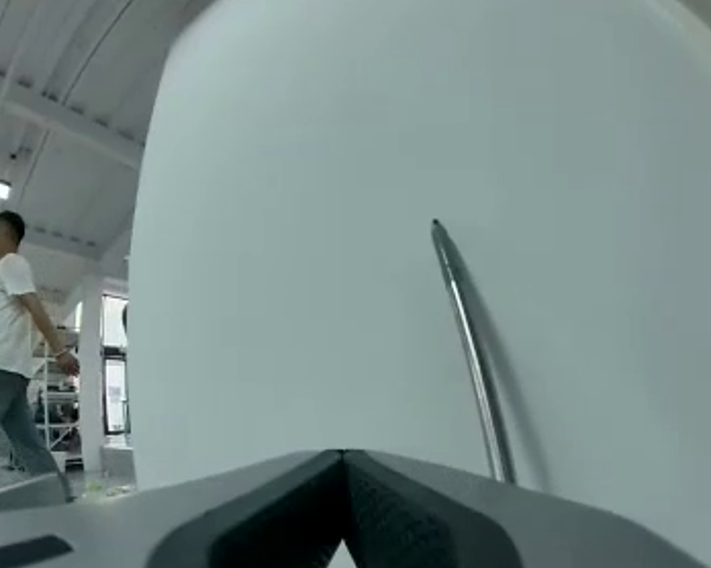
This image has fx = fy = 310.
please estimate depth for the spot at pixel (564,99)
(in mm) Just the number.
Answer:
367
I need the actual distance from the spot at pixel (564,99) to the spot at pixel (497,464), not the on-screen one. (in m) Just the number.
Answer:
0.486
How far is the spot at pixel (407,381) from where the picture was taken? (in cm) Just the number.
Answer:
39.6
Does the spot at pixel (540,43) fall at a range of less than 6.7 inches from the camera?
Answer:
No
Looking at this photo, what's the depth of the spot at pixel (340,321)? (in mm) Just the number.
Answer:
461
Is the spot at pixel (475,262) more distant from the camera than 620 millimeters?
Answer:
No
